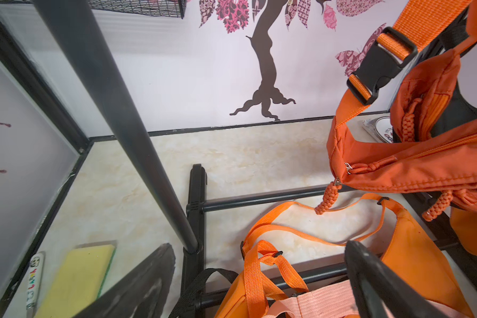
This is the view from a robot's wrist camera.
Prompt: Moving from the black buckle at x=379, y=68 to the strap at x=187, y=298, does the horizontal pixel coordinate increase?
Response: No.

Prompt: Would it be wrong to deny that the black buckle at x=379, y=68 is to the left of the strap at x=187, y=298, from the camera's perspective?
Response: No.

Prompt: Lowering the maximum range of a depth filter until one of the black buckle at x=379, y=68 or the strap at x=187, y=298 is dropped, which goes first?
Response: The strap.

